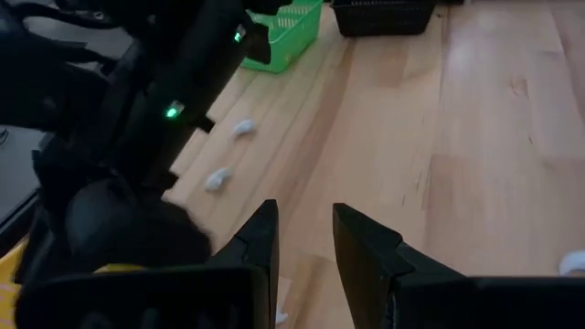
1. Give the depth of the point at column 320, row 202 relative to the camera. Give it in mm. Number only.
281
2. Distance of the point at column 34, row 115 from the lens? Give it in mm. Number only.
129
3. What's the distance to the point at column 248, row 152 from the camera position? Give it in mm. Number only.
343
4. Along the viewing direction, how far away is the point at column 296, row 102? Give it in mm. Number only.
389
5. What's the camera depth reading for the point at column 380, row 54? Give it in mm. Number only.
433
